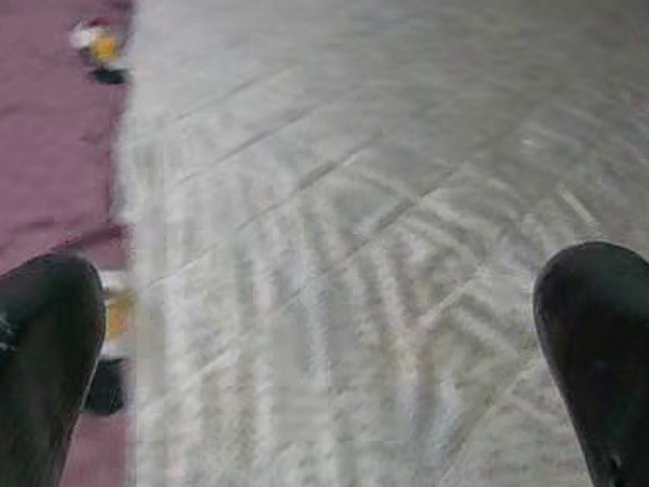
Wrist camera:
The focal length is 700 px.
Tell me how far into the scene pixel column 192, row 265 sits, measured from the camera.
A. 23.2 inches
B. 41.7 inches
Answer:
A.
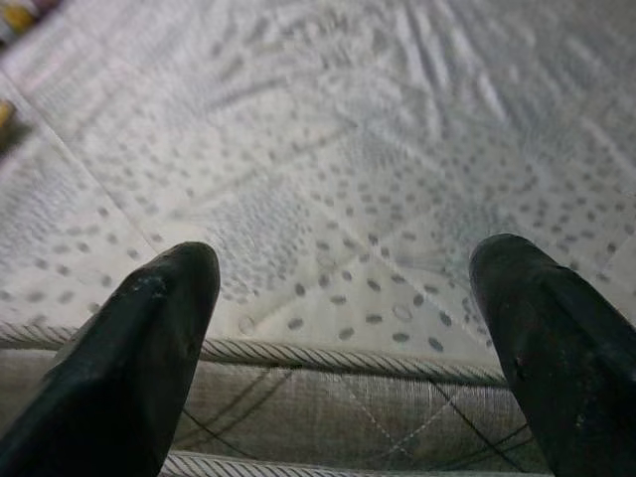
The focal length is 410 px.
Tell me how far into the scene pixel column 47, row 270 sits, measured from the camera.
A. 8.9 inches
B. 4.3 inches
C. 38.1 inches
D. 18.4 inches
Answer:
A.
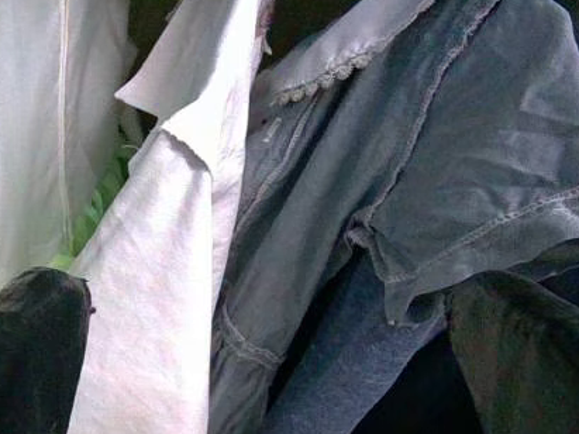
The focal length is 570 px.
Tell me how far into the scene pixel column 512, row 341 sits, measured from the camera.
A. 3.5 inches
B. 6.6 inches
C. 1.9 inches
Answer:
A.
